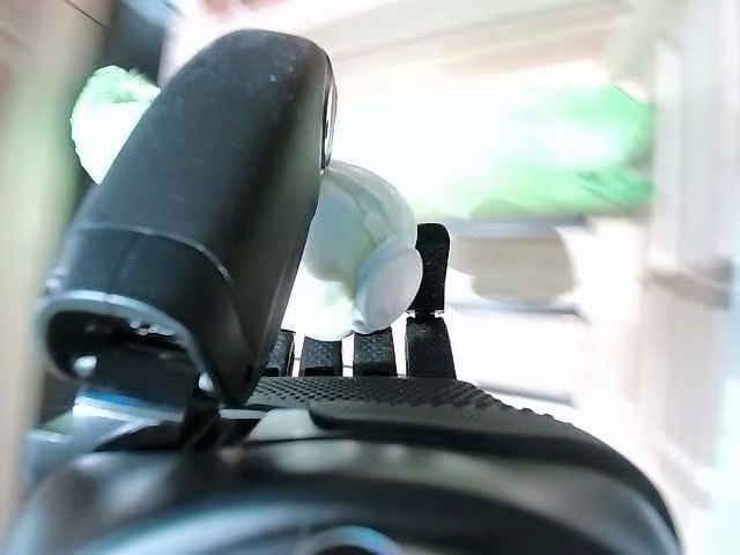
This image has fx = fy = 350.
**Question:** Report the depth value at point 140,26. Answer in cm.
**Answer:** Approximately 26.8 centimetres

**Question:** Can you tell how far point 537,399 is from the camera (cm)?
**Answer:** Approximately 27.4 centimetres

**Question:** quick check: point 119,409 or point 97,34 closer to cam?
**Answer:** Point 119,409

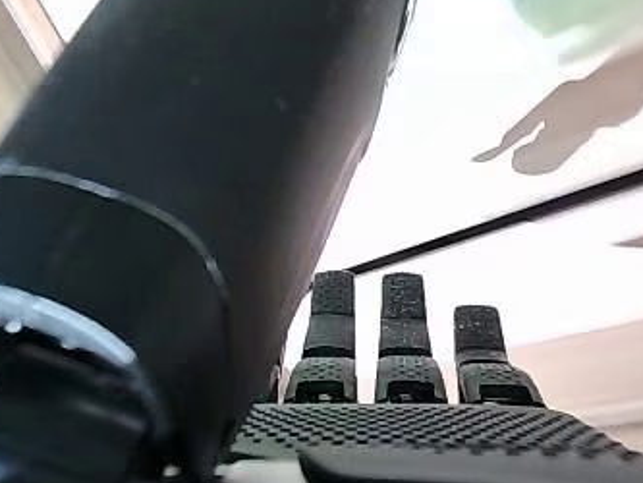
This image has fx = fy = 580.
**Question:** Report the depth value at point 464,240. Answer in cm.
**Answer:** Approximately 27.1 centimetres

**Question:** Can you tell how far point 526,147 is from the camera (cm)?
**Answer:** Approximately 24.1 centimetres

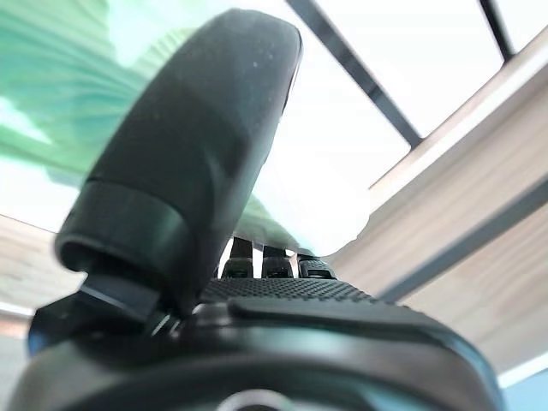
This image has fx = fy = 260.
**Question:** Report the depth value at point 150,260. Answer in cm.
**Answer:** Approximately 4.8 centimetres

**Question:** Can you tell how far point 76,326 is from the camera (cm)?
**Answer:** Approximately 4.6 centimetres

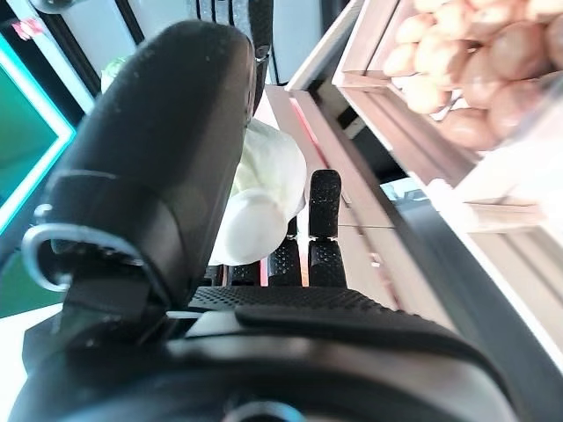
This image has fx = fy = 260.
**Question:** Report the depth value at point 382,64. Answer in cm.
**Answer:** Approximately 56.1 centimetres

**Question:** Can you tell how far point 120,329 is from the camera (cm)?
**Answer:** Approximately 4.8 centimetres

